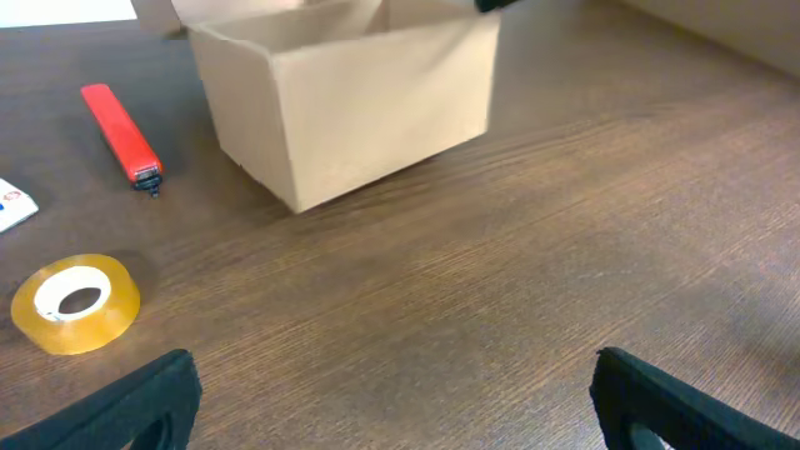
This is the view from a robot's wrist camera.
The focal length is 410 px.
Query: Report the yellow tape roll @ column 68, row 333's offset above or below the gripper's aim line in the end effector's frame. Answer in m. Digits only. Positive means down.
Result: 0.069
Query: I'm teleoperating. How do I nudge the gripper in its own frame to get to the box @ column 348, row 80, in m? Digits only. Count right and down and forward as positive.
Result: [-0.033, -0.042, 0.198]
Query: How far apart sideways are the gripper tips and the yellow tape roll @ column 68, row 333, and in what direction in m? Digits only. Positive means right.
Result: -0.172
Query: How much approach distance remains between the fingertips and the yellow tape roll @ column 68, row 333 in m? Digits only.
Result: 0.091
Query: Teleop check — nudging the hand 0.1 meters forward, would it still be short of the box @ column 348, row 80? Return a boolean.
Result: True
